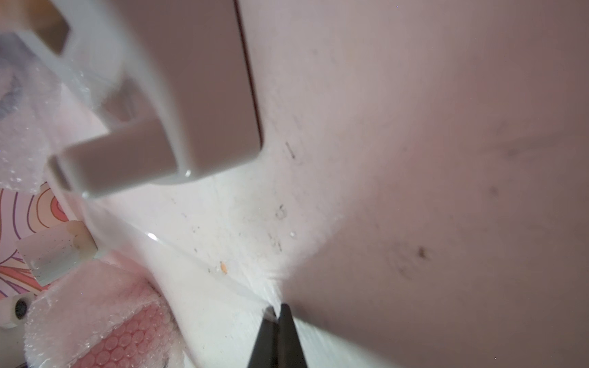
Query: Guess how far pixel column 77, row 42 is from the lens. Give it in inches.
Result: 2.0 in
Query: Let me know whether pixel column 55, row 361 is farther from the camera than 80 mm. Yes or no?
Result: yes
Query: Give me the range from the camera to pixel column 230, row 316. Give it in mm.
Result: 142 mm
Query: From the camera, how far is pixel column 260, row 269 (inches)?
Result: 4.0 in
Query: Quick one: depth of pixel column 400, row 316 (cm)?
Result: 6.7 cm
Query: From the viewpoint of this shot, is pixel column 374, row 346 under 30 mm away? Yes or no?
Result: no
